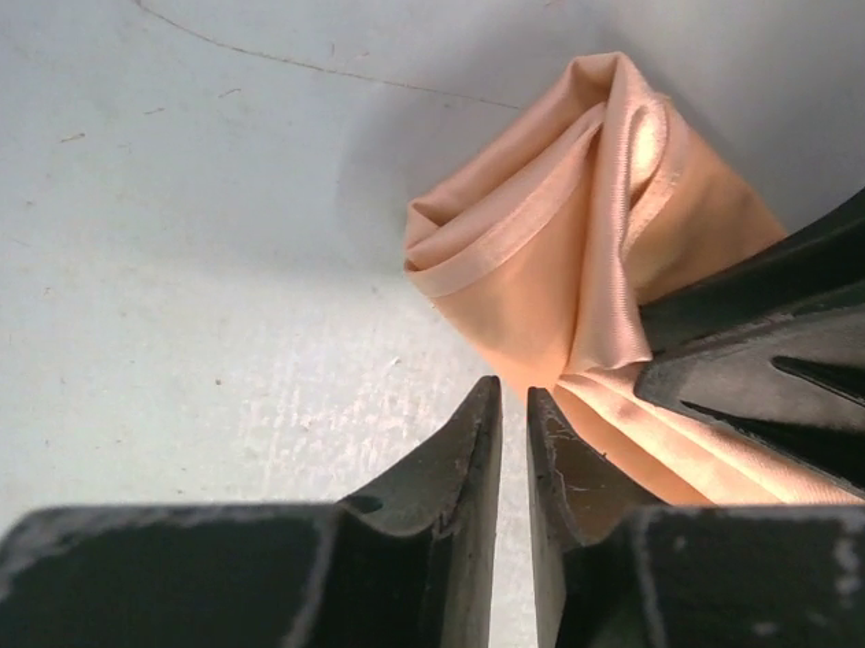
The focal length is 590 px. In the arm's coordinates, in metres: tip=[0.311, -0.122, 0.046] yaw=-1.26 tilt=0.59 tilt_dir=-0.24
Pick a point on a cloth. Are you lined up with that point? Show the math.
Cloth: at (595, 211)
Where the gripper would land: (469, 344)
Offset right in the image ≈ 0.027 m
Offset up in the image ≈ 0.044 m
Image right, in the arm's axes = (cos(yaw), sin(yaw)) = (cos(-1.26), sin(-1.26)) = (0.306, -0.952)
Image up, in the arm's axes = (-sin(yaw), cos(yaw)) = (0.952, 0.306)
Move = offset right × image right + offset up × image up = 0.027 × (0.306, -0.952) + 0.044 × (0.952, 0.306) = (0.050, -0.012) m
Target = tip + move = (0.311, -0.122) + (0.050, -0.012) = (0.361, -0.134) m
Distance to move = √(0.050² + (-0.012)²) = 0.051 m
Lined up (within 0.02 m)? 0.051 ≥ 0.02, so no
